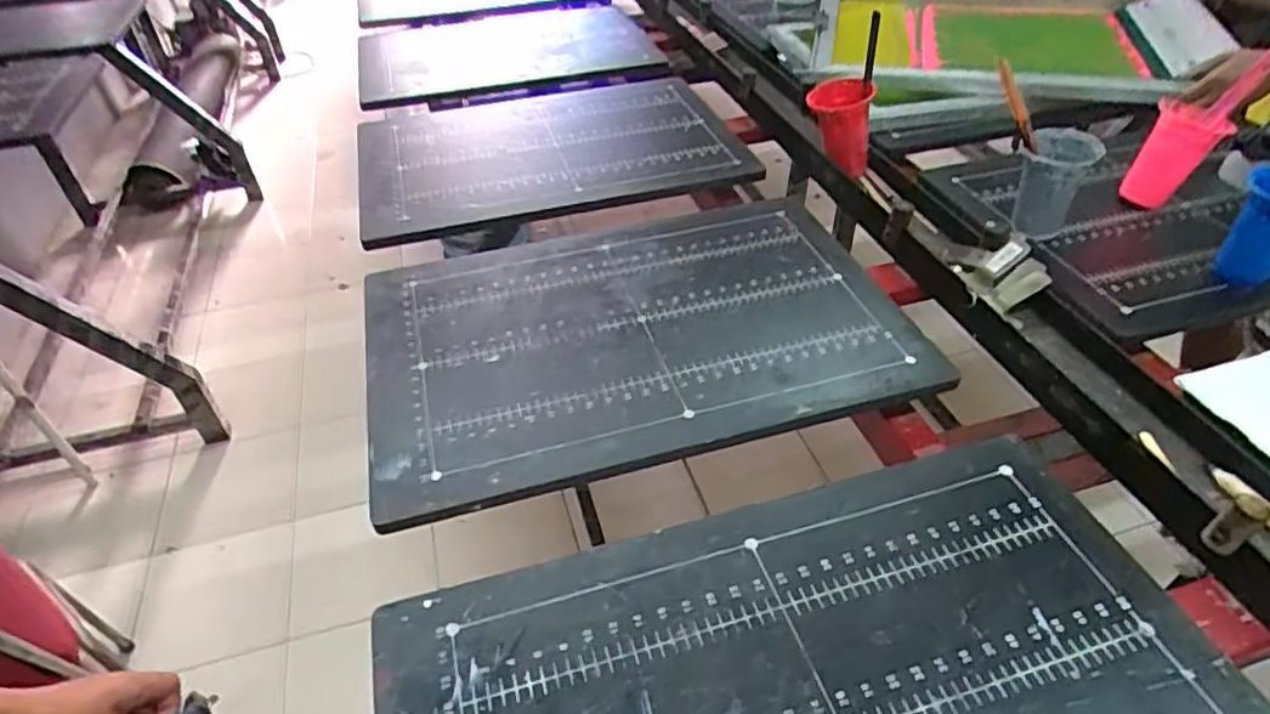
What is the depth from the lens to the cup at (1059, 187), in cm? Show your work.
Edges: (1077, 129), (1016, 231)
Actual span parallel to the image plane ≈ 14.9 cm
Span in the image = √((1077 − 1016)² + (231 − 129)²) = 119 px
Focal length ≈ 720 px
Depth = focal length × actual span ÷ span in the image = 720 × 14.9 ÷ 119 = 90.2 cm
